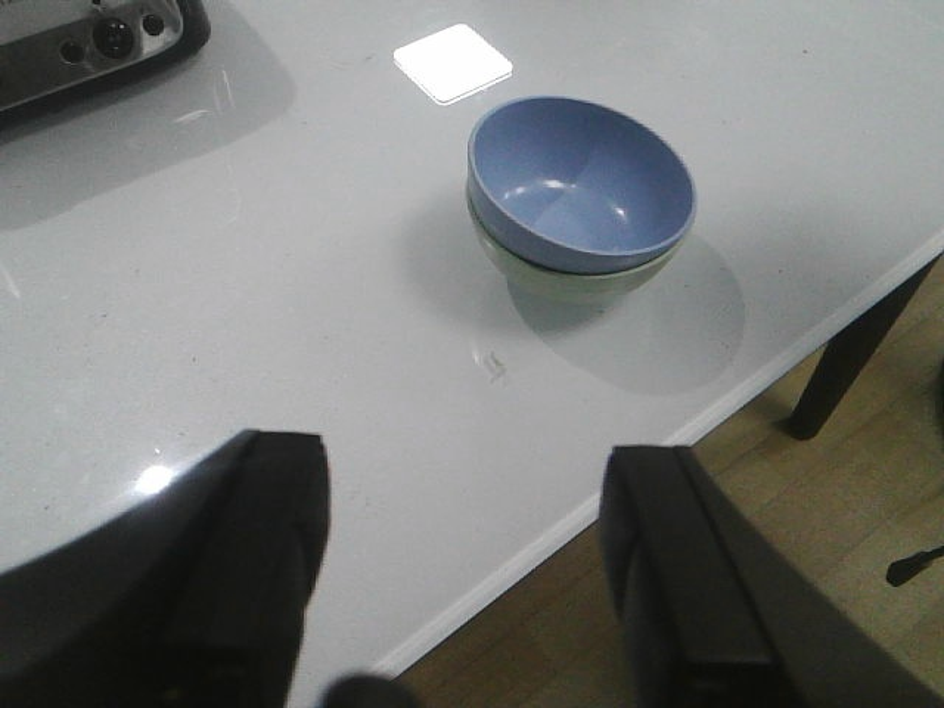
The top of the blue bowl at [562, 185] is 0.085 meters above the table.
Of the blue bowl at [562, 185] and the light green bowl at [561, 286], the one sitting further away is the blue bowl.
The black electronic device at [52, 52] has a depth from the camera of 0.522 meters.
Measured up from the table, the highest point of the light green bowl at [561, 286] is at 0.056 meters.
